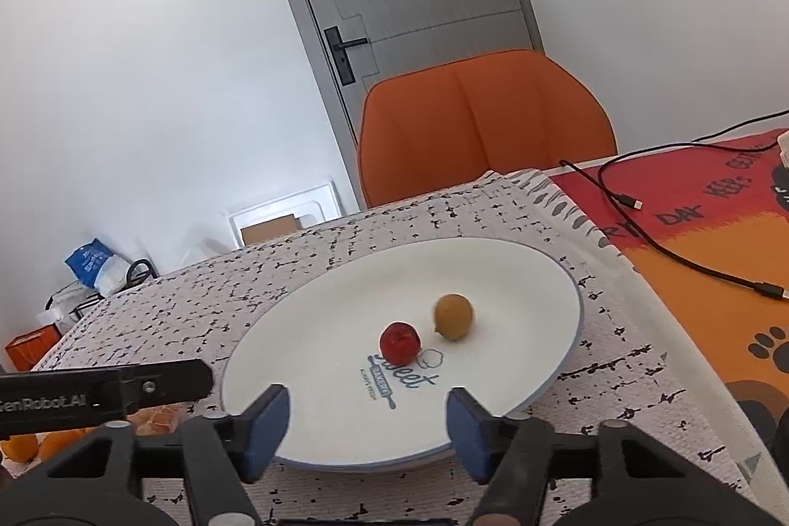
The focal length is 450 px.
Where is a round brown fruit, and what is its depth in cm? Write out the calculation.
Location: (454, 311)
Endpoints: (453, 294), (453, 340)
Size in pixels = 340 − 294 = 46 px
Physical size ≈ 2.8 cm
Depth = focal length × physical size ÷ size in pixels = 450 × 2.8 ÷ 46 = 27.4 cm
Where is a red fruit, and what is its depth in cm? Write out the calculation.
Location: (398, 342)
Endpoints: (390, 325), (409, 363)
Size in pixels = √((409 − 390)² + (363 − 325)²) = 42 px
Physical size ≈ 2.5 cm
Depth = focal length × physical size ÷ size in pixels = 450 × 2.5 ÷ 42 = 26.8 cm
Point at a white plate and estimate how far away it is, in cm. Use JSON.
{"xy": [360, 415], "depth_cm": 23.8}
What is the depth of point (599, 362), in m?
0.216
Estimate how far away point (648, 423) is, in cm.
17.0
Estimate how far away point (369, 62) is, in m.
1.548
